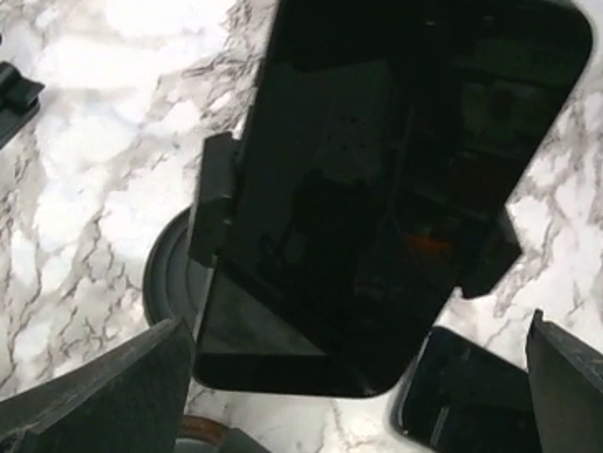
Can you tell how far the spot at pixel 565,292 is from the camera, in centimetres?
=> Around 43.5 cm
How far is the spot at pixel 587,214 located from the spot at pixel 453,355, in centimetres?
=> Around 17.1 cm
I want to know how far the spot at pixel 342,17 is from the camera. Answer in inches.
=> Around 5.2 in
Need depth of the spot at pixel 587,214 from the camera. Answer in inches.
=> Around 18.3 in
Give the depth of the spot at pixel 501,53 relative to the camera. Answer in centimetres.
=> Around 13.8 cm
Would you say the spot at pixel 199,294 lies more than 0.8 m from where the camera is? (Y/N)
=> N
